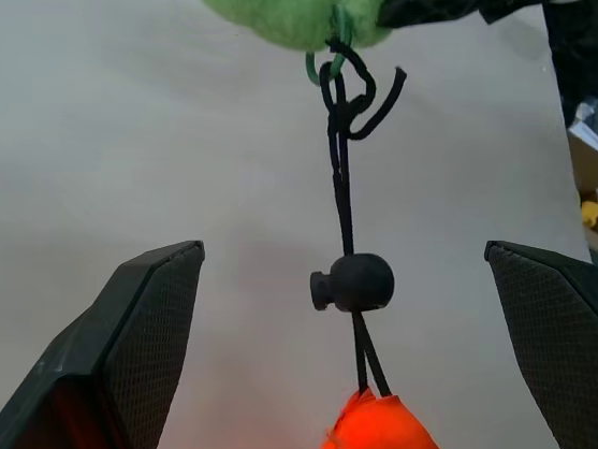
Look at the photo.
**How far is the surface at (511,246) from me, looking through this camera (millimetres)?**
The surface at (511,246) sits about 95 millimeters away.

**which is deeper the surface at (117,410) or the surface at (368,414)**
I'd go with the surface at (368,414).

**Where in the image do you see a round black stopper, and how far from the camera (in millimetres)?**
(351,284), 96 millimeters

